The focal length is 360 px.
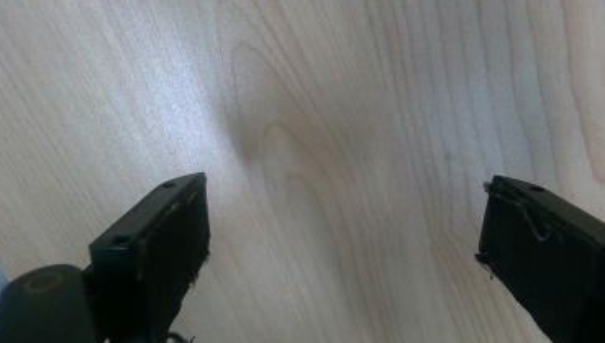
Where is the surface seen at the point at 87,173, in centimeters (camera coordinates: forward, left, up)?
(13.3, 8.0, -0.1)

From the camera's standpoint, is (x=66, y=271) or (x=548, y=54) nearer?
(x=66, y=271)

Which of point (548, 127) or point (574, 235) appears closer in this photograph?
point (574, 235)

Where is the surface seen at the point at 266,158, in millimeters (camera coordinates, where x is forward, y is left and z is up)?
(135, 14, 5)

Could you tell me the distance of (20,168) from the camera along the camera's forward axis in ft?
0.43

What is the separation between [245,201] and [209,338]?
2.67 inches

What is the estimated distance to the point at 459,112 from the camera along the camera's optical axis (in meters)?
0.13

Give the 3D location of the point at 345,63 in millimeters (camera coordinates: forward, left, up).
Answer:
(126, -15, 38)

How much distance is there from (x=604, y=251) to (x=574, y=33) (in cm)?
10.0

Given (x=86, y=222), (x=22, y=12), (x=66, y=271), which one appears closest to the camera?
(x=66, y=271)

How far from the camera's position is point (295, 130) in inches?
5.19

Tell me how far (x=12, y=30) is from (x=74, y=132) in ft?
0.12

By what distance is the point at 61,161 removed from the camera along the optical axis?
0.430 feet

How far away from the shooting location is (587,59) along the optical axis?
5.07 inches

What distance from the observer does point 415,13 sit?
0.399 ft

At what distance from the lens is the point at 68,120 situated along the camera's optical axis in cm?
12.7

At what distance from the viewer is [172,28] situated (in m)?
0.12

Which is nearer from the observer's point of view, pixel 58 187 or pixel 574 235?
pixel 574 235

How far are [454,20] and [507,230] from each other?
75 millimetres

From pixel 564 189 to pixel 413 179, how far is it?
0.07 metres

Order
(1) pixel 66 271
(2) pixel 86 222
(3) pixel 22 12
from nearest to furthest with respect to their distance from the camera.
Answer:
(1) pixel 66 271, (3) pixel 22 12, (2) pixel 86 222

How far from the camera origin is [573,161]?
0.462 feet

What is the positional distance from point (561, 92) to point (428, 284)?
0.09 m
